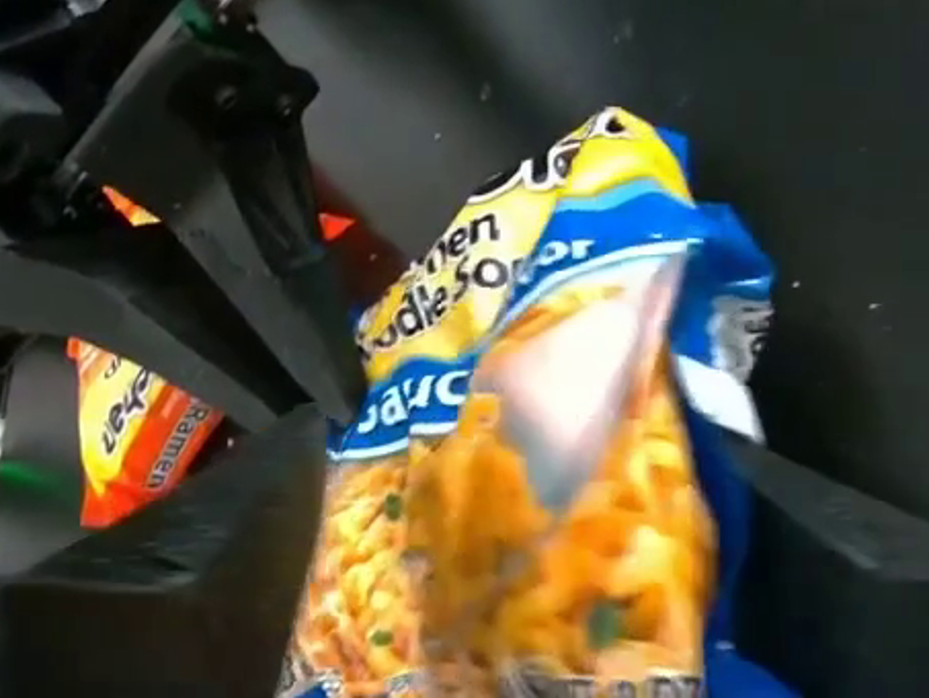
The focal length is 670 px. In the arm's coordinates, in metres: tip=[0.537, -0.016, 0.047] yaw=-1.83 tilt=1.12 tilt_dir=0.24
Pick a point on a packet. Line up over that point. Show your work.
Packet: pixel (515, 573)
Going straight down, the gripper lands at: (607, 481)
Gap right in the image: about 0.010 m, ignoring height (the point only appears left of the landing spot because of the viewpoint)
Gap up in the image: about -0.025 m
Image right, in the arm's axes = (cos(yaw), sin(yaw)) = (cos(-1.83), sin(-1.83)) = (-0.256, -0.967)
Image up, in the arm's axes = (-sin(yaw), cos(yaw)) = (0.967, -0.256)
Move = gap right * image right + gap up * image up = 0.010 * (-0.256, -0.967) + (-0.025) * (0.967, -0.256) = (-0.027, -0.003) m
New position = tip + move = (0.537, -0.016) + (-0.027, -0.003) = (0.510, -0.019) m
Length of the move = sqrt((-0.027)^2 + (-0.003)^2) = 0.027 m
Lined up before the move (within 0.02 m)? 0.027 >= 0.02, so no
